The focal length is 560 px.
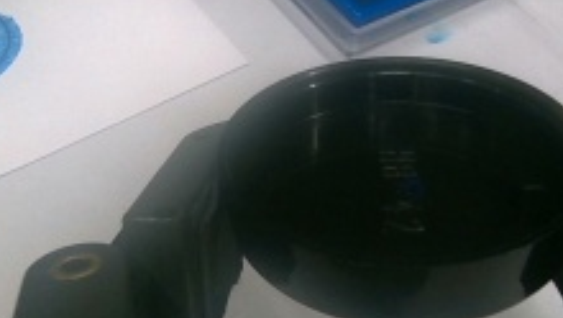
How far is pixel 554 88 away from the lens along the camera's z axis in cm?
20.1

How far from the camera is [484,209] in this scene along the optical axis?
9.2 centimetres

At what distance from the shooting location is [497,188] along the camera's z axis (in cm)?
9.5

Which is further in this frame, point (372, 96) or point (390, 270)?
point (372, 96)

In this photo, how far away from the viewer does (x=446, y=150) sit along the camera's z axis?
10.4 cm

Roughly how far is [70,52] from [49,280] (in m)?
0.14

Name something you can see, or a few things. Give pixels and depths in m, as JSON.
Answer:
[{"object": "round black cap", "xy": [405, 185], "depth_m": 0.098}]

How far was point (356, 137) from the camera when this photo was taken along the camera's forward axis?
0.360 ft

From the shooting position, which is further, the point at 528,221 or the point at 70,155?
the point at 70,155

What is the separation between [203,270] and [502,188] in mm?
54

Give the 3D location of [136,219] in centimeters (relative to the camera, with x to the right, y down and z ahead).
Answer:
(-1.7, 0.7, 7.1)

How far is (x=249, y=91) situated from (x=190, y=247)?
0.389ft

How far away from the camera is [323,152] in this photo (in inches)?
4.24

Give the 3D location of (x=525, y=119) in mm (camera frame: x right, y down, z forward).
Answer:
(44, -7, 95)

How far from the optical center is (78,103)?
0.578 feet

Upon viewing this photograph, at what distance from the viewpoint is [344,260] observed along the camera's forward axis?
2.73 inches

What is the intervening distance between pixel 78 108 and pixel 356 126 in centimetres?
10.0

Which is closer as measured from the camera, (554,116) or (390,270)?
(390,270)
